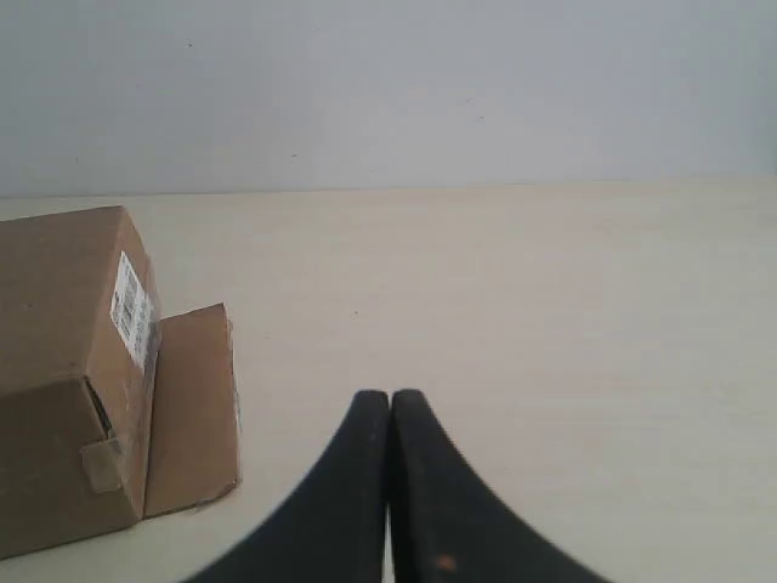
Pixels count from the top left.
If a plan requires the white label near column 131, row 310 to be left of the gripper in the camera view, is that requirement met? Answer in JSON. -> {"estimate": "yes"}
To set a cup down right next to the box near column 61, row 366, which side of the image should it go on, right or left? Answer in JSON. -> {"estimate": "left"}
Which side border of the image, left or right, has less space between it and the box near column 61, row 366? Answer in JSON. -> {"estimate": "left"}
